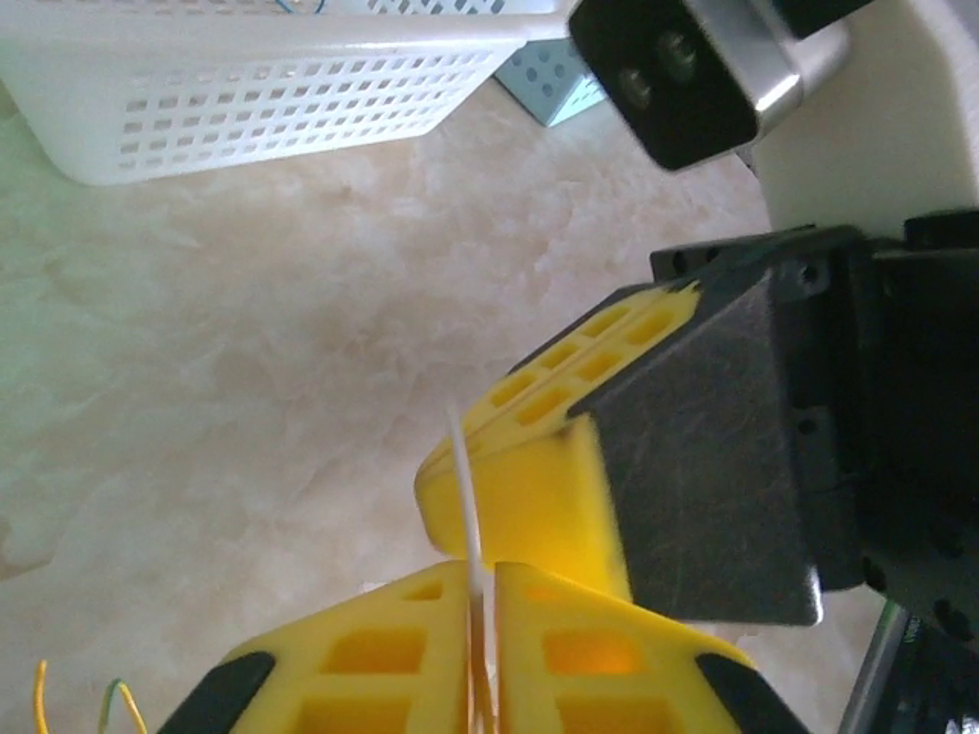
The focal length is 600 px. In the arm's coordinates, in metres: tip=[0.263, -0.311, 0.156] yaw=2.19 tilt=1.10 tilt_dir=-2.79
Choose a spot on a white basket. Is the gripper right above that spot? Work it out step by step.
White basket: at (133, 90)
Going straight down, the gripper lands at: (289, 679)
Gap right in the image: about -0.095 m
Gap up in the image: about 0.158 m
Image right, in the arm's axes = (cos(yaw), sin(yaw)) = (cos(2.19), sin(2.19)) = (-0.580, 0.814)
Image up, in the arm's axes = (-sin(yaw), cos(yaw)) = (-0.814, -0.580)
Move = gap right * image right + gap up * image up = -0.095 * (-0.580, 0.814) + 0.158 * (-0.814, -0.580) = (-0.074, -0.169) m
Goal = tip + move = (0.263, -0.311) + (-0.074, -0.169) = (0.189, -0.480) m
Distance to move = sqrt((-0.074)^2 + (-0.169)^2) = 0.184 m
Lined up (within 0.02 m)? 0.184 >= 0.02, so no
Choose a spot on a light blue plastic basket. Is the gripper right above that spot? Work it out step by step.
Light blue plastic basket: at (545, 75)
Going straight down, the gripper lands at: (289, 679)
Gap right in the image: about 0.092 m
Gap up in the image: about 0.353 m
Image right, in the arm's axes = (cos(yaw), sin(yaw)) = (cos(2.19), sin(2.19)) = (-0.580, 0.814)
Image up, in the arm's axes = (-sin(yaw), cos(yaw)) = (-0.814, -0.580)
Move = gap right * image right + gap up * image up = 0.092 * (-0.580, 0.814) + 0.353 * (-0.814, -0.580) = (-0.341, -0.130) m
Goal = tip + move = (0.263, -0.311) + (-0.341, -0.130) = (-0.078, -0.441) m
Distance to move = sqrt((-0.341)^2 + (-0.130)^2) = 0.365 m
Lined up (within 0.02 m)? 0.365 >= 0.02, so no
